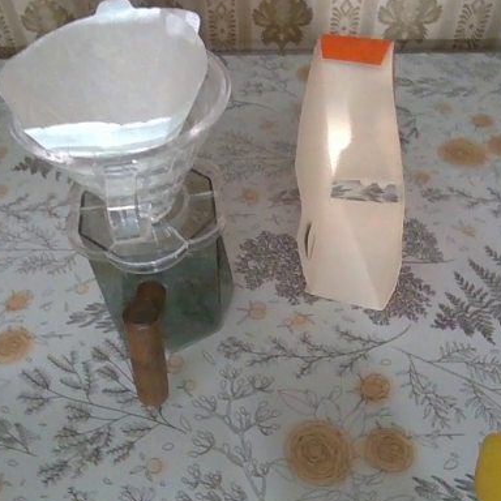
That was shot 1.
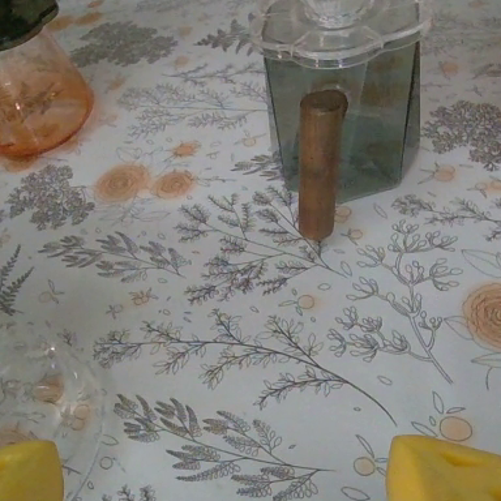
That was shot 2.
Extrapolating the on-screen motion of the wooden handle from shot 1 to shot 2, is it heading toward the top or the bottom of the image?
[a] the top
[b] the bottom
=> a
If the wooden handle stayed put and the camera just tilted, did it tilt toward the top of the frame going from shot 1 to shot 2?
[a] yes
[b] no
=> b
